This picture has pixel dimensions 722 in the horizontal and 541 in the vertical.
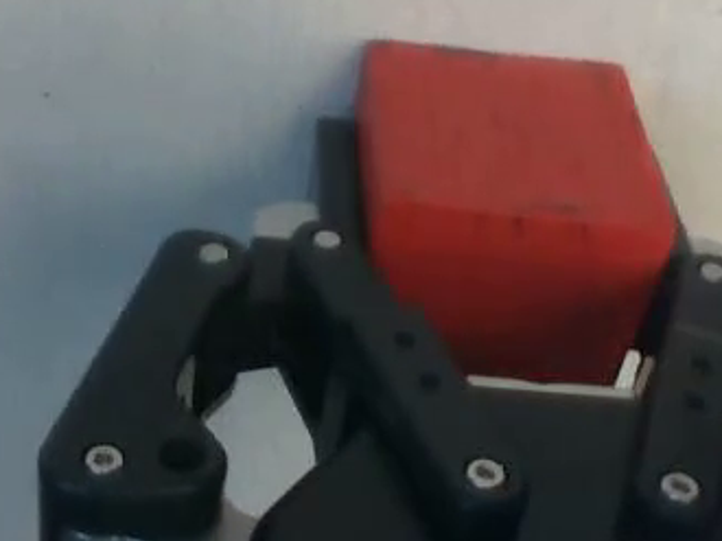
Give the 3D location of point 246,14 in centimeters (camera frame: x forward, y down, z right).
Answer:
(24.5, -4.6, -2.1)

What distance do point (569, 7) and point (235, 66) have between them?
6.2 centimetres

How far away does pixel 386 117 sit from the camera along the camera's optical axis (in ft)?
0.753

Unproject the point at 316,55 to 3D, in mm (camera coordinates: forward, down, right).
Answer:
(251, -40, -8)

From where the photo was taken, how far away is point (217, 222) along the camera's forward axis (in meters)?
0.274

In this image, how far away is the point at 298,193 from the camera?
0.270 metres

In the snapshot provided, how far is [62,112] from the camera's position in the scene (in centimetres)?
25.6

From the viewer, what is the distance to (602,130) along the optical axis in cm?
23.6

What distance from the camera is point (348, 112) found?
25.9 centimetres

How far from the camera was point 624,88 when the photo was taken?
0.798ft

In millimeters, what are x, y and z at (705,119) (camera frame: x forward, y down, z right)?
(265, -29, 67)

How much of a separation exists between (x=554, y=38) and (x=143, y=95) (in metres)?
0.077

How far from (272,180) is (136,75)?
0.034 metres

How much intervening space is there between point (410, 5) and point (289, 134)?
0.113 ft

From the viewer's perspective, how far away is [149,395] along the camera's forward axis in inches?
6.39

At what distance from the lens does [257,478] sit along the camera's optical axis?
12.66 inches
